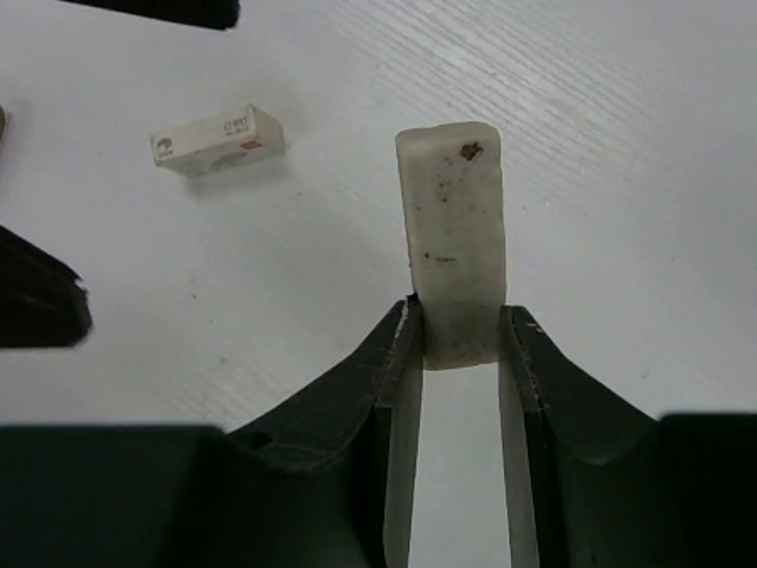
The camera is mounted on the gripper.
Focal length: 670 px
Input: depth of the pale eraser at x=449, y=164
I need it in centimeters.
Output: 13.0 cm
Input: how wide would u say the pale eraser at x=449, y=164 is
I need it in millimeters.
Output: 21 mm
